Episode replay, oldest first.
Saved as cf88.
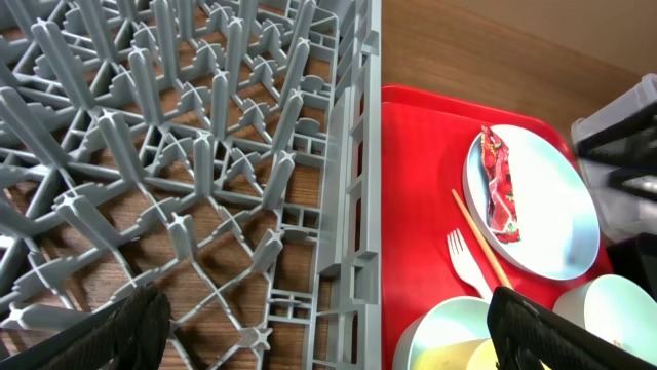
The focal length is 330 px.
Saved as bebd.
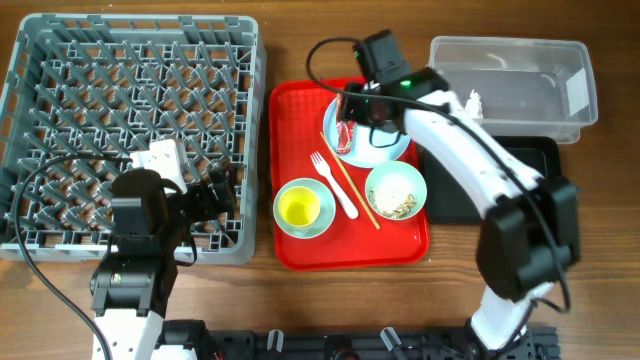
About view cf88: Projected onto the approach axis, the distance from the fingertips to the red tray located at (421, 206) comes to 23 centimeters.
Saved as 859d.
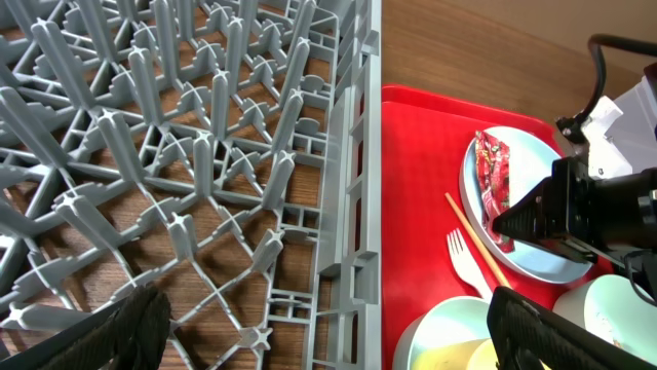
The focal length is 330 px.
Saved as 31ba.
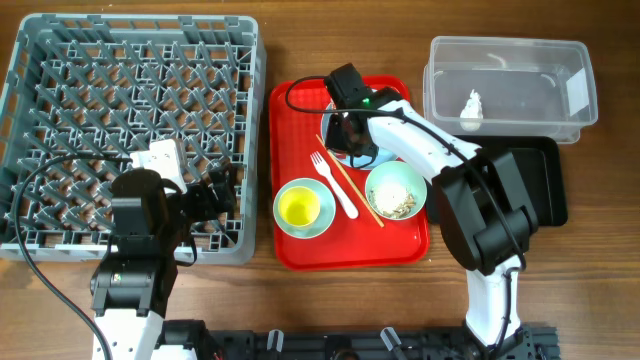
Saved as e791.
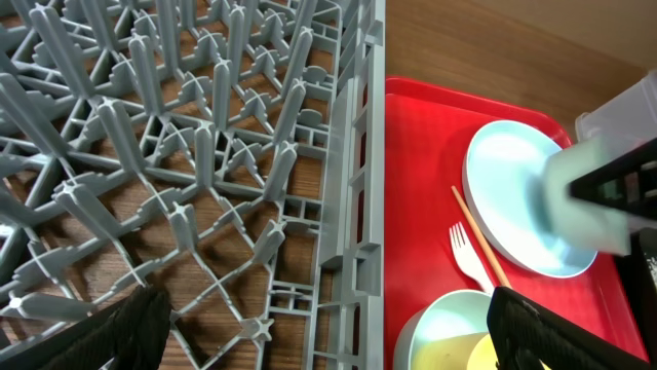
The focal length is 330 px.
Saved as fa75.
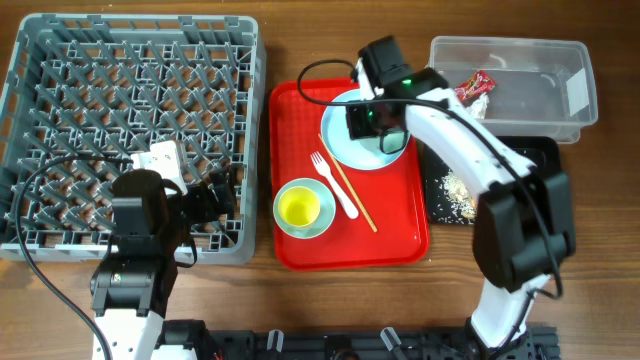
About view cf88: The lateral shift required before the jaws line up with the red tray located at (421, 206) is 9 centimeters to the right.
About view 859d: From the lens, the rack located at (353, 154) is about 26 centimeters away.
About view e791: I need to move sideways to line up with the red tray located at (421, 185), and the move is 10 centimeters to the right.
